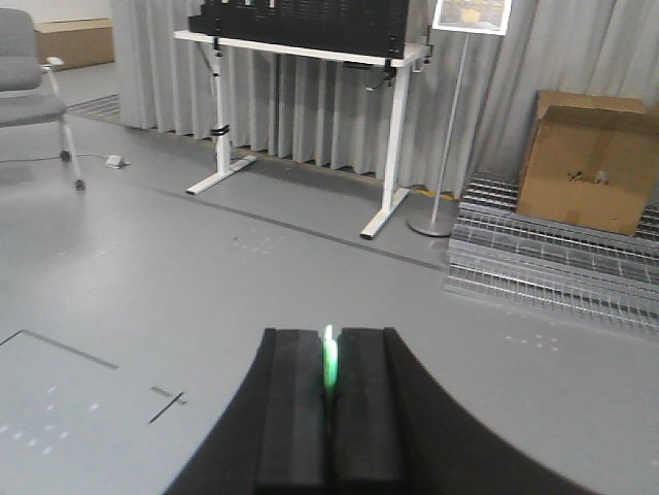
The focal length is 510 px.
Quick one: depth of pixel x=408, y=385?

10 centimeters.

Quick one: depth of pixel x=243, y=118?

330 centimeters.

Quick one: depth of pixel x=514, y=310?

199 centimeters.

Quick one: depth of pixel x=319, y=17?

217 centimeters.

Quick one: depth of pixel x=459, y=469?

7 centimeters.

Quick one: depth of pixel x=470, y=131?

273 centimeters.

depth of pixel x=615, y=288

202 centimeters.

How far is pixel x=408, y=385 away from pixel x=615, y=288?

224 centimeters.

